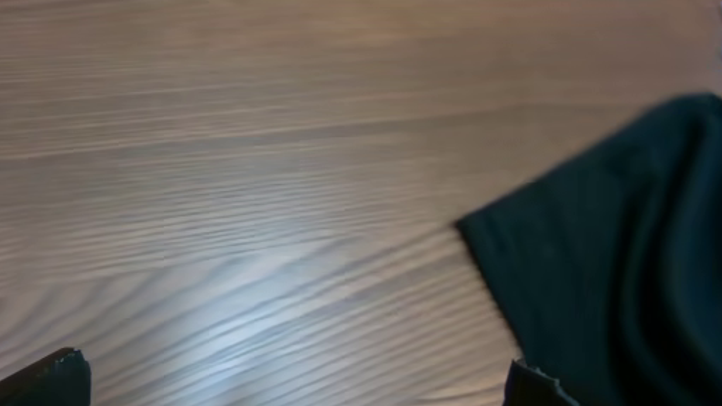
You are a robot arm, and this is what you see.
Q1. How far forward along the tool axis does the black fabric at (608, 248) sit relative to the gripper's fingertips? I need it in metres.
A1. Approx. 0.279 m.

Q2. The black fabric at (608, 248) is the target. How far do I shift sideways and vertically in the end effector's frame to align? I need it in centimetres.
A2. It's 27.3 cm to the right and 13.4 cm down in the gripper's frame.

